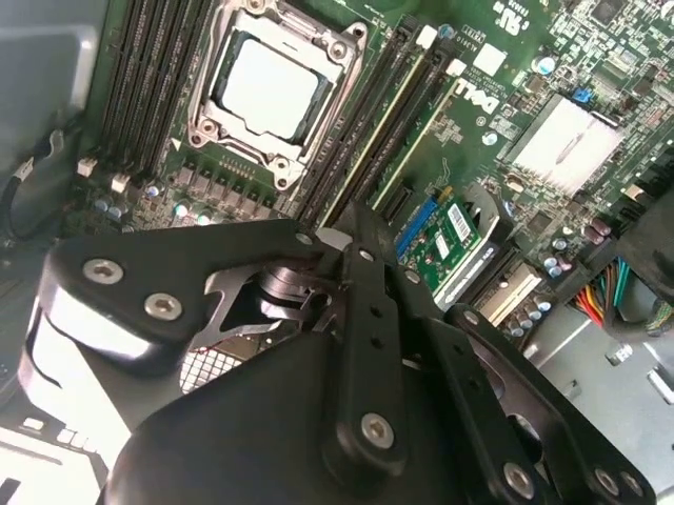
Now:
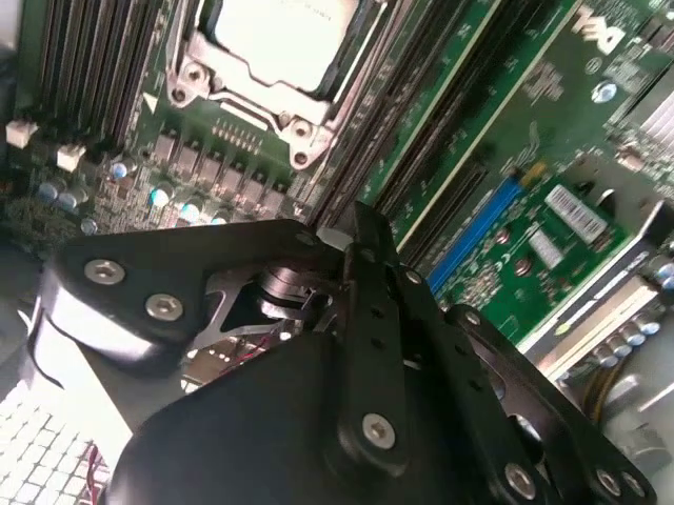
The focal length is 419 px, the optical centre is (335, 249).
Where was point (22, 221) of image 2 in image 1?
[78, 227]
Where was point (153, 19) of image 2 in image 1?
[180, 90]
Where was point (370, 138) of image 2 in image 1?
[330, 169]
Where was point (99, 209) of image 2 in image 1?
[136, 219]
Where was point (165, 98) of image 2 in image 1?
[187, 141]
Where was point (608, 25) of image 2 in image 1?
[487, 96]
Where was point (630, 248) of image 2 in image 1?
[482, 246]
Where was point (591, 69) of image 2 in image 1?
[480, 124]
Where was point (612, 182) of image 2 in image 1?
[481, 203]
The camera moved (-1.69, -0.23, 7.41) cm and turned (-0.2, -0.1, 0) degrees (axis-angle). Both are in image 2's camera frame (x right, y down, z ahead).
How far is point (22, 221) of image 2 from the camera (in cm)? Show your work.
Same point in image 1: (78, 227)
Lens distortion: small
With the camera's turn undone = (78, 227) rotated by (0.2, 0.1, 0) degrees = (79, 226)
Shift in x = 79 − 22 = 57 px
Pixels from centre = 79 − 335 = -256 px
Depth = (focal length × move right − pixels from centre × move ahead) ÷ shift = (419 × (-1.69) − (-256) × 7.41) ÷ 57 = (-708.11 − (-1896.96)) ÷ 57 = 1188.85 ÷ 57 = 20.9 cm
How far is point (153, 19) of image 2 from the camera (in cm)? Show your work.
Same point in image 1: (180, 90)
Lens distortion: small
With the camera's turn undone = (180, 90) rotated by (0.2, 0.1, 0) degrees = (181, 88)
Shift in y = 88 − 19 = 69 px
Pixels from centre = 88 − 249 = -161 px
Depth = (focal length × move down − pixels from centre × move ahead) ÷ shift = (419 × (-0.23) − (-161) × 7.41) ÷ 69 = (-96.37 − (-1193.01)) ÷ 69 = 1096.64 ÷ 69 = 15.9 cm
